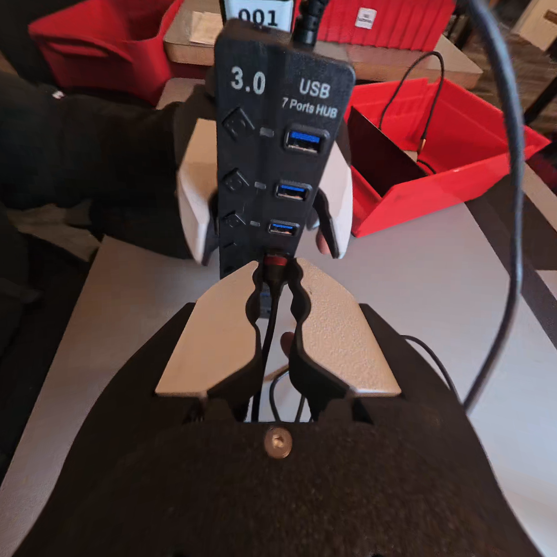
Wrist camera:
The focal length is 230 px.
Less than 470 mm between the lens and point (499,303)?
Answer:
Yes
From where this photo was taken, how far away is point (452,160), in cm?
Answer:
43.1 cm
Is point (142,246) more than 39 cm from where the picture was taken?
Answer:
No
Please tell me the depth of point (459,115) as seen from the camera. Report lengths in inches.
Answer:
15.8 in
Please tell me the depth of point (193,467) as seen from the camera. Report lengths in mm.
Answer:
46 mm
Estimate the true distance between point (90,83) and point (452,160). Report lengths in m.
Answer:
0.834 m
